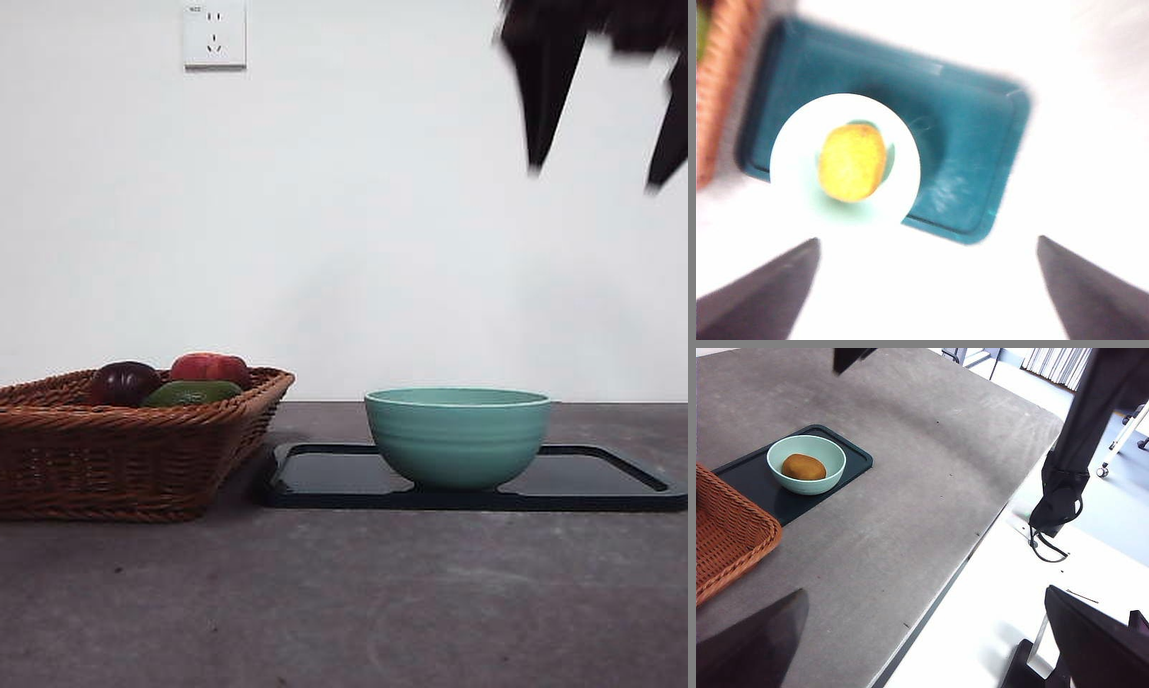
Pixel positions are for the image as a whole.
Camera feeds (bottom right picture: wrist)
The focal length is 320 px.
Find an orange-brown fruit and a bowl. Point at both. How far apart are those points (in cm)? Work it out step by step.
Orange-brown fruit: at (804, 467), depth ≈ 52.5 cm
Bowl: at (810, 486), depth ≈ 50.7 cm
Difference across the image ≈ 3.7 cm
Depth difference = 52.5 − 50.7 = 1.8 cm
Straight-line distance = √(difference across the image² + depth difference²) = √(3.7² + 1.8²) = 4.1 cm
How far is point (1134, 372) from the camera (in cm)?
38.9
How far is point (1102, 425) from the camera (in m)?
0.44
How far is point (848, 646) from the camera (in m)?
0.40
